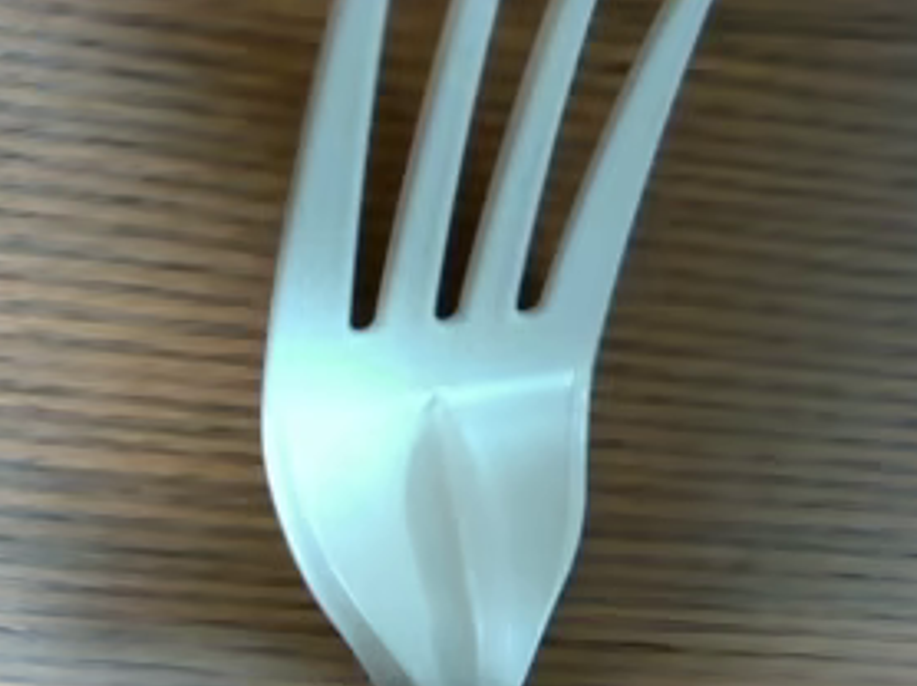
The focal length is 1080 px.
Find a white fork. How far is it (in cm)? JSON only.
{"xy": [427, 410], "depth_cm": 8.7}
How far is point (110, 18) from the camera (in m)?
0.076
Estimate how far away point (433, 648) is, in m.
0.092
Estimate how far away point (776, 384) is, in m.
0.093
